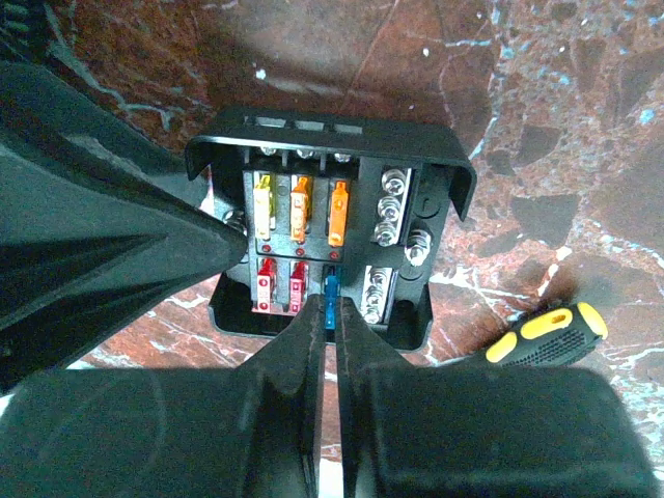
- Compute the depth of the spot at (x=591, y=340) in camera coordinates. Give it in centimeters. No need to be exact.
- Around 17 cm
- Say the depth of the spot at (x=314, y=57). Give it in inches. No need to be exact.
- Around 5 in
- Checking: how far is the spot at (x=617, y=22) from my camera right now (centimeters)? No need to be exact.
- Around 12 cm
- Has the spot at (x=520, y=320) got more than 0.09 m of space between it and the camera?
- Yes
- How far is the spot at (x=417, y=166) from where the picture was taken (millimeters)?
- Around 121 mm
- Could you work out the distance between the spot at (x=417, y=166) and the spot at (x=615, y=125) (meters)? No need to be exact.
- Around 0.08 m
